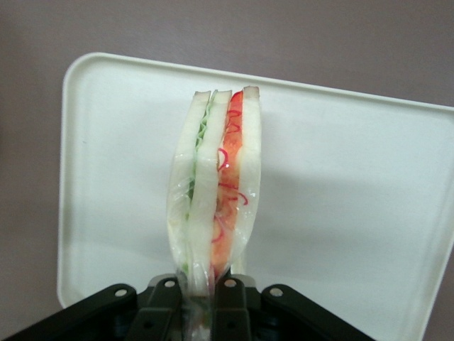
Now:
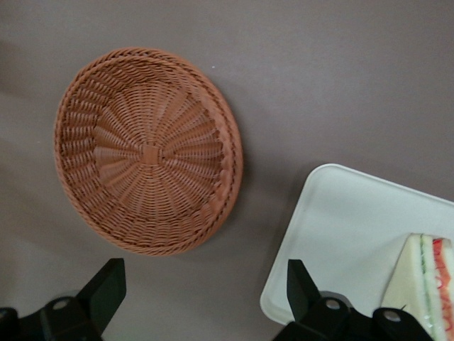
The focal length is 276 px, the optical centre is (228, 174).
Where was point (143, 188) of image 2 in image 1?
out of view
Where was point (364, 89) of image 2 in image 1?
out of view
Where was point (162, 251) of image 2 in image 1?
out of view
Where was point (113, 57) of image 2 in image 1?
out of view
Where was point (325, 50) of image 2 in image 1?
out of view
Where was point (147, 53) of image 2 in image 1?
out of view
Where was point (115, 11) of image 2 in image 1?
out of view
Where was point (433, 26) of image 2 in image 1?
out of view
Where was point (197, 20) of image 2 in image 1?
out of view
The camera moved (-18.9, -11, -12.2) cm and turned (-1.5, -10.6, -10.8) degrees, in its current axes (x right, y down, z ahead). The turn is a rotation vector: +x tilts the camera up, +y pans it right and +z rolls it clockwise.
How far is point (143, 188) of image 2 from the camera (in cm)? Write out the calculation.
In image 1: out of view, so can't triangulate
Depth by eye ≈ 44.3 cm
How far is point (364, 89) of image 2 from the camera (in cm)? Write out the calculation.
In image 1: out of view, so can't triangulate
Depth by eye ≈ 35.5 cm
